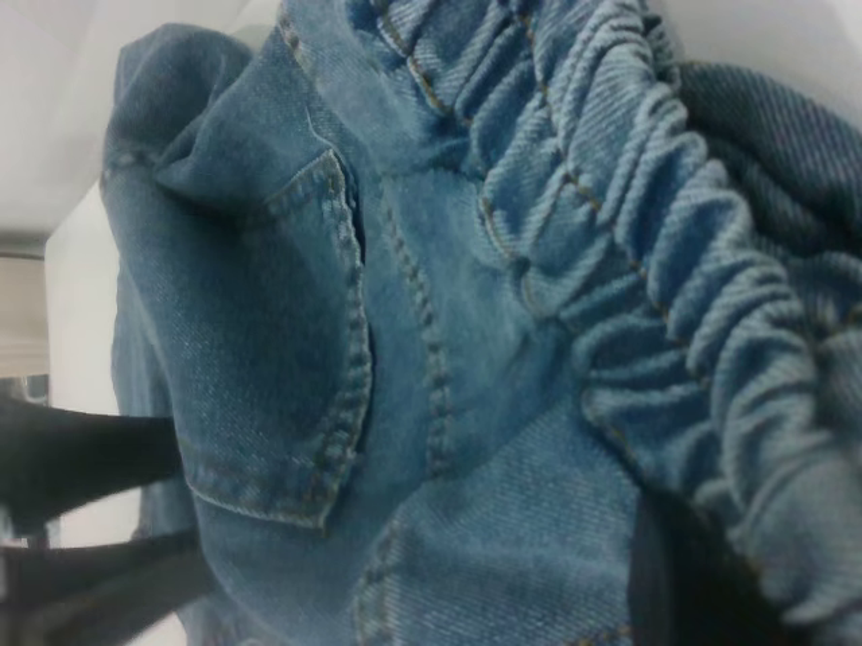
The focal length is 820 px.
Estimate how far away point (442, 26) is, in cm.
14.7
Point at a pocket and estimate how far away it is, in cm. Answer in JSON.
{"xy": [276, 370], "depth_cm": 23.8}
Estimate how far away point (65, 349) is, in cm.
75.7
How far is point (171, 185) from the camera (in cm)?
27.1
